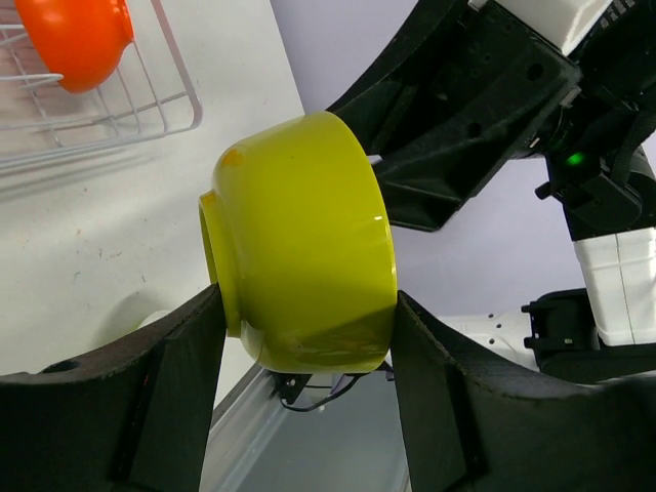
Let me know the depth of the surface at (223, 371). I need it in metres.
0.501 m

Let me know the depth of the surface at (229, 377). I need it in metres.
0.507 m

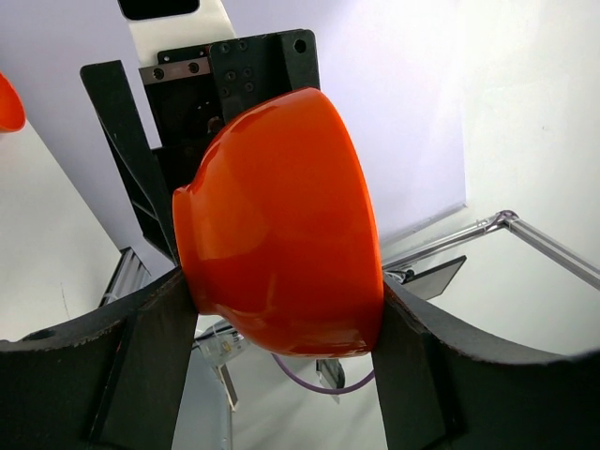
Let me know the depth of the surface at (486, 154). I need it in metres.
0.977 m

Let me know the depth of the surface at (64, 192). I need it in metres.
0.677 m

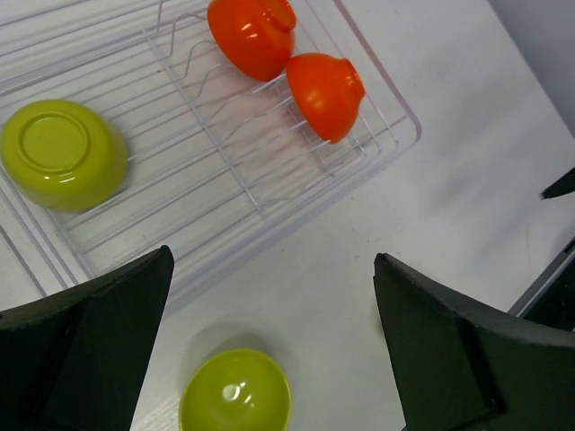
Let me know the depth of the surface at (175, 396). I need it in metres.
0.379 m

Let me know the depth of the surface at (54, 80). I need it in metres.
0.394 m

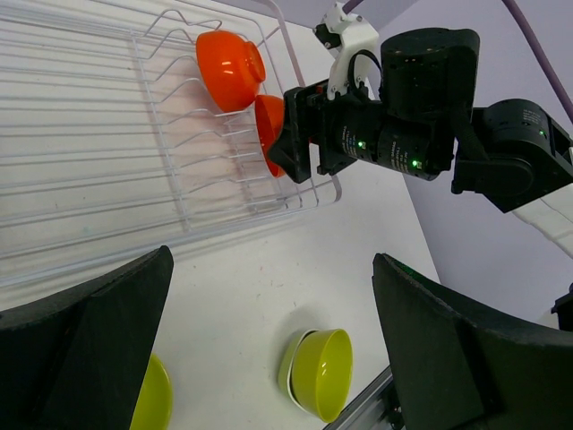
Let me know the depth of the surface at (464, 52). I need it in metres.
0.242 m

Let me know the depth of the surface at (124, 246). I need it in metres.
0.392 m

